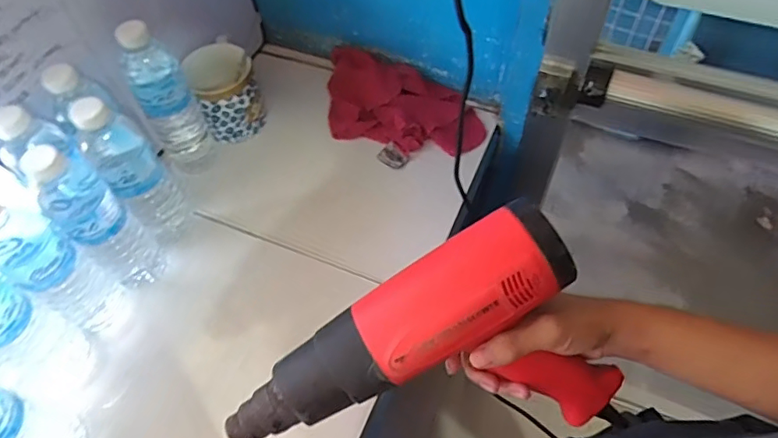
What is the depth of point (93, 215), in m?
0.526
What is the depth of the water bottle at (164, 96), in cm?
63.9
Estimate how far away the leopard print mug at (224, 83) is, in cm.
71.7
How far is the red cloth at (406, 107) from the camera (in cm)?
74.2
